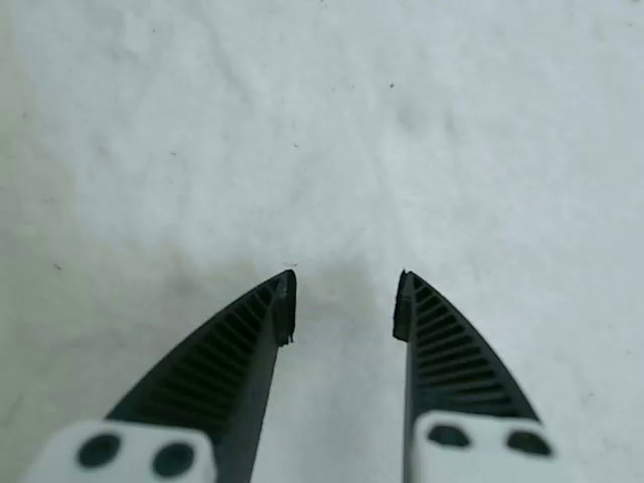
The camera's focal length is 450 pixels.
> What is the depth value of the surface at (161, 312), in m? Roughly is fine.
0.14 metres
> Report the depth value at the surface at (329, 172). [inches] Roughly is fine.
6 inches
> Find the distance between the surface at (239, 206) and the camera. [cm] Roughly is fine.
15 centimetres
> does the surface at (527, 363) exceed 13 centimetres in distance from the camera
yes
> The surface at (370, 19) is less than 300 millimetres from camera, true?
yes
